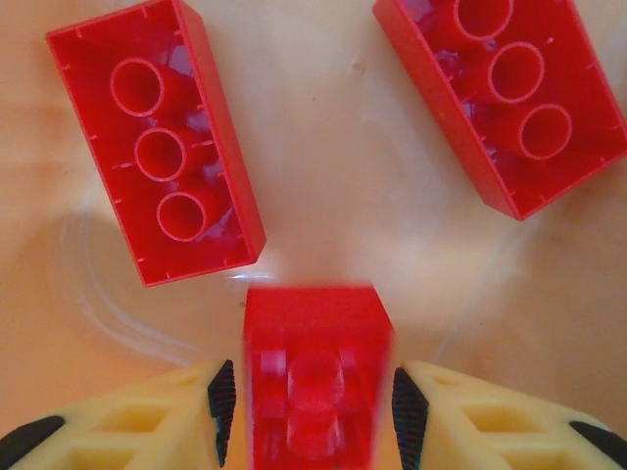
Measured from the camera, the red brick located at (x=315, y=371) is 8.8 centimetres away.
Measured point to point, the spot at pixel (x=418, y=49) and the red brick located at (x=315, y=371) are 7.8 centimetres apart.
A straight line from the spot at pixel (x=136, y=45) to the spot at pixel (x=111, y=255) would be 6.4 centimetres long.
From where the picture was taken, the spot at pixel (x=538, y=310) is about 11.3 centimetres away.
